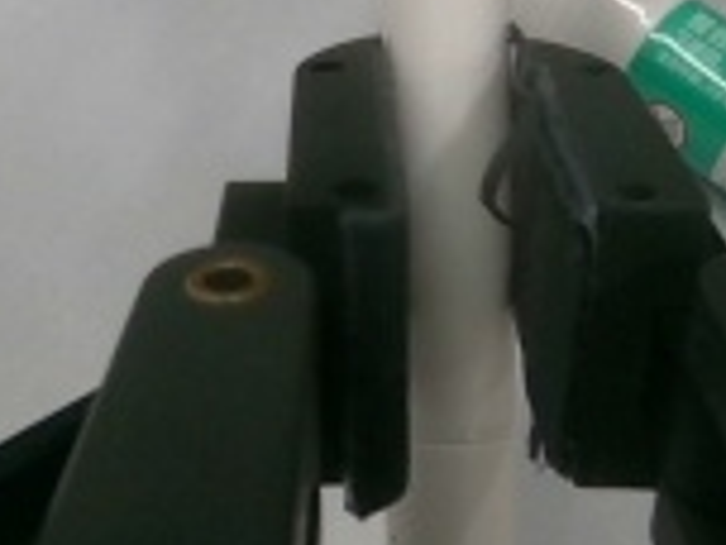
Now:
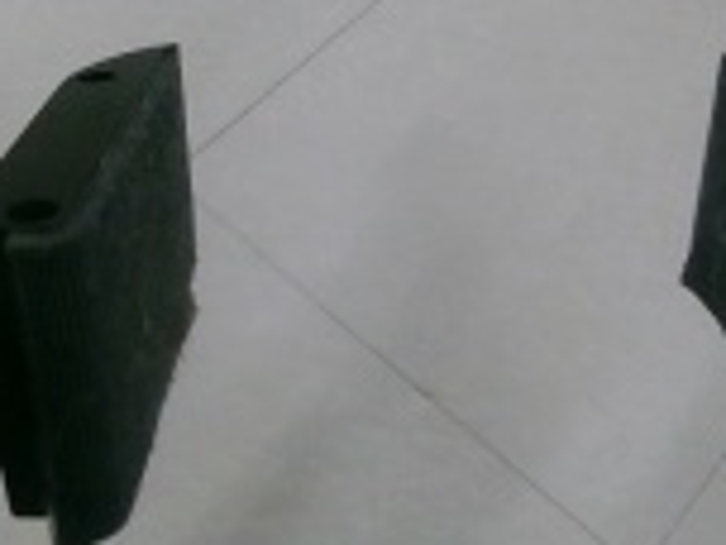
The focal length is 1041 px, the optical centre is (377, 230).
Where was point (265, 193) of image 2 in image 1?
out of view
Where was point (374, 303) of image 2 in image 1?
out of view
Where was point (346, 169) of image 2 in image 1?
out of view
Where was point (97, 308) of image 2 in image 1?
on the gripper
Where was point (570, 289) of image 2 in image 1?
out of view
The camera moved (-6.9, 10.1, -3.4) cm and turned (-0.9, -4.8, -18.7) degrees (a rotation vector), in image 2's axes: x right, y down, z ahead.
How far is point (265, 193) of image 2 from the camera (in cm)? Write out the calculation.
In image 1: out of view, so can't triangulate
Depth ~ 16.7 cm
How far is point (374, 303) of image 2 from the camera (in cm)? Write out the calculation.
In image 1: out of view, so can't triangulate
Depth ~ 15.9 cm
